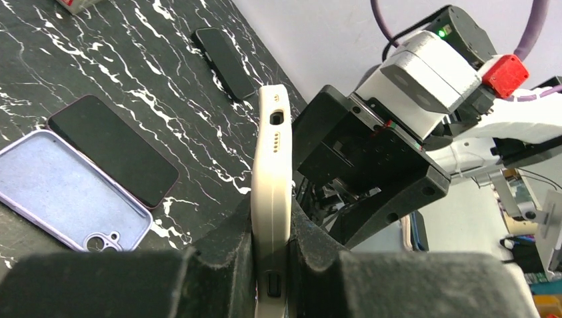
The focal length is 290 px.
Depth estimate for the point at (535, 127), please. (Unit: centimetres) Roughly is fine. 37 centimetres, roughly.
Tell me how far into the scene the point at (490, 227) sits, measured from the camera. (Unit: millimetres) Its depth is about 2381 millimetres.
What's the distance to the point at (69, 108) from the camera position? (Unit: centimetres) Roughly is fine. It's about 31 centimetres away.
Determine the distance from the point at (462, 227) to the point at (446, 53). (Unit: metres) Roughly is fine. About 2.82 metres, straight-line.
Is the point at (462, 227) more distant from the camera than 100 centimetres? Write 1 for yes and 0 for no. 1
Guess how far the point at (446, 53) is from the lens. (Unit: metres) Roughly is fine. About 0.15 metres from the camera.
